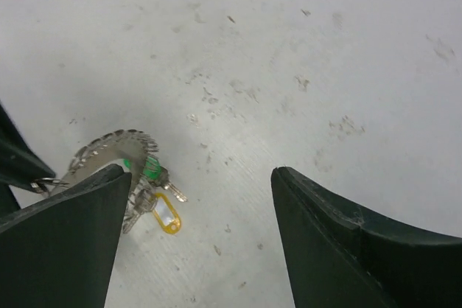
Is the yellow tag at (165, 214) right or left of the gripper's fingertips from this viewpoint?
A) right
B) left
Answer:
B
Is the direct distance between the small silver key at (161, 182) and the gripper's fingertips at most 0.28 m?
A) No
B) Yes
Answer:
B
